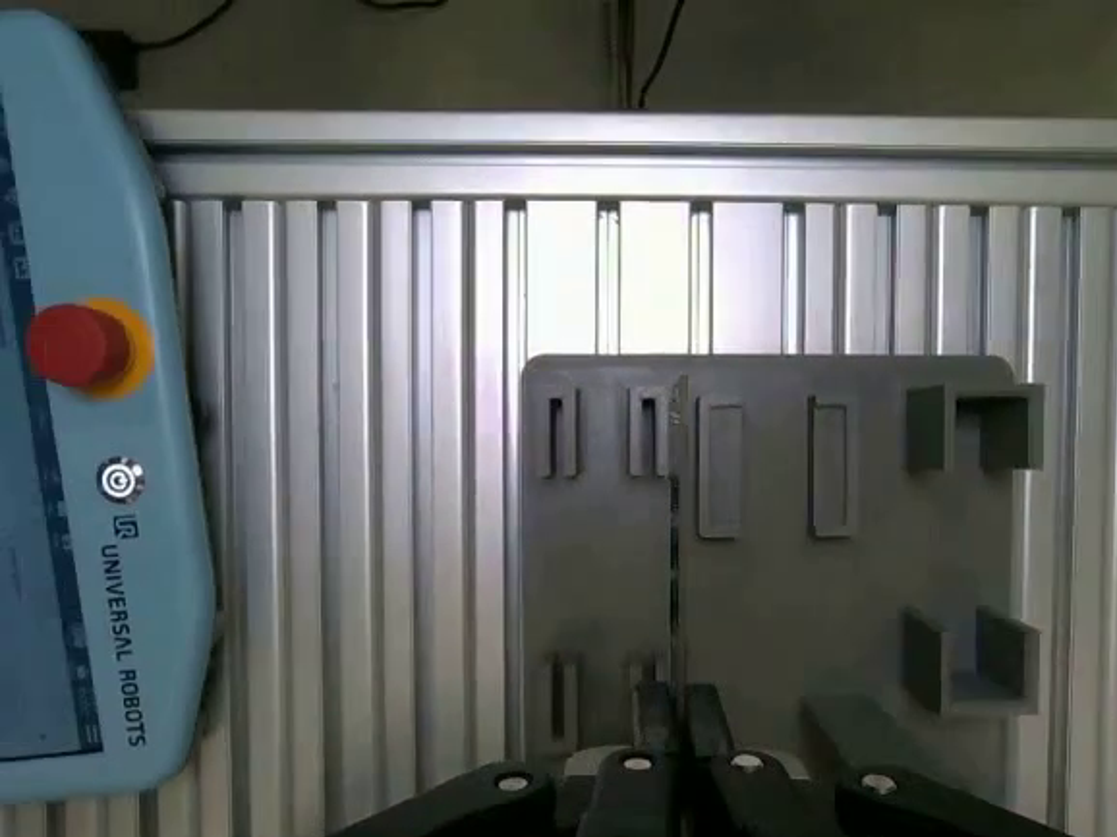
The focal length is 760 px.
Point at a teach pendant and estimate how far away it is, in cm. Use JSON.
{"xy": [99, 578], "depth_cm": 28.7}
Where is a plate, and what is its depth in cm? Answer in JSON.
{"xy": [812, 578], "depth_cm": 31.9}
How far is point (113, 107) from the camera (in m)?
0.283
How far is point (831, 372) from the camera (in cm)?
31.8
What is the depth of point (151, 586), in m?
0.288
